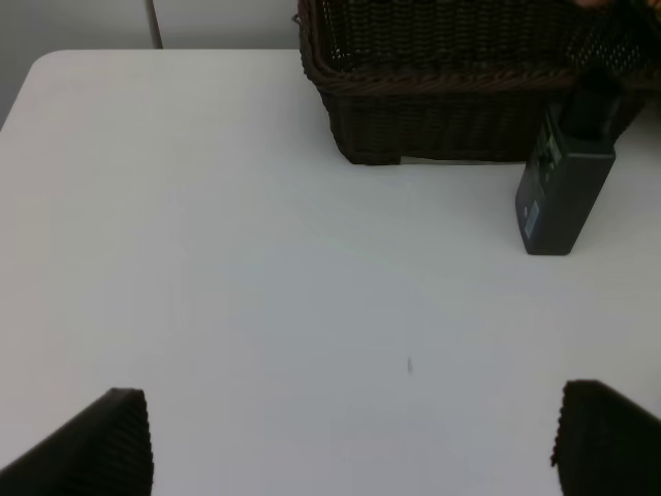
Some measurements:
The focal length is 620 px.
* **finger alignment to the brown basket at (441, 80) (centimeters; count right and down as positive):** +7.5, -1.2
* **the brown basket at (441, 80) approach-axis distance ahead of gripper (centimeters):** 36.6
